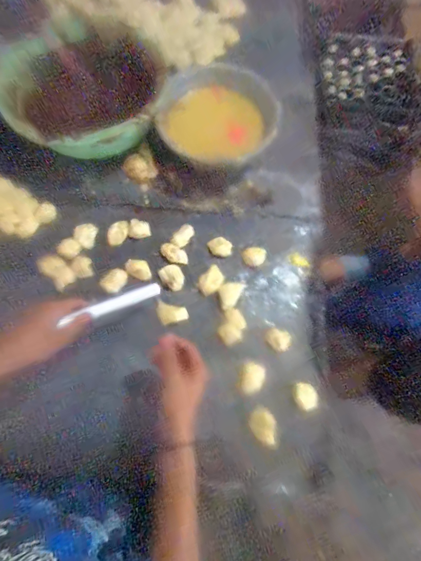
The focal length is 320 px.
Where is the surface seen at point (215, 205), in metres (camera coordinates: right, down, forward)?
(0.011, -0.165, 0.695)

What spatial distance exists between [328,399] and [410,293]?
0.961ft

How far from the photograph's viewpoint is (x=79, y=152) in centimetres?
64.2

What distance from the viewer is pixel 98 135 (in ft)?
1.939

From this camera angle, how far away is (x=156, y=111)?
665 millimetres

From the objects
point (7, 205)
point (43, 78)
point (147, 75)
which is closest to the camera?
point (43, 78)

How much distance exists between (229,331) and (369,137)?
1.395m

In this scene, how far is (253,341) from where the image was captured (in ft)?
1.994

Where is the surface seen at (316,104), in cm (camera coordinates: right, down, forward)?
(49.4, -82.3, 148.2)

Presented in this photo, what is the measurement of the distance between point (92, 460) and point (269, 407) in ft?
1.025

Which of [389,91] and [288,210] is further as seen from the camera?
[389,91]

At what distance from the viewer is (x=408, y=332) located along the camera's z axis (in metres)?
0.637

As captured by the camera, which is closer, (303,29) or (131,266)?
(131,266)

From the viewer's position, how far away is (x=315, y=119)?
150.3 cm

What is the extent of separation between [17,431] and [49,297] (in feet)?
0.874

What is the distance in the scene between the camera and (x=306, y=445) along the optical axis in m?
0.561

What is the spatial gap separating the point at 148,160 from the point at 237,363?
0.487 m

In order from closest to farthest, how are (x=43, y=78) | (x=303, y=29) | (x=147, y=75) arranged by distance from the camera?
(x=43, y=78)
(x=147, y=75)
(x=303, y=29)

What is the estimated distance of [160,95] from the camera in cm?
65.3

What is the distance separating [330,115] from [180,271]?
50.52 inches

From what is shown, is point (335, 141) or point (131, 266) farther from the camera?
point (335, 141)

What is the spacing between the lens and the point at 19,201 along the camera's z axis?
27.24 inches

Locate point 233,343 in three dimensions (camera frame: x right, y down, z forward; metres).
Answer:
(0.045, 0.122, 0.611)
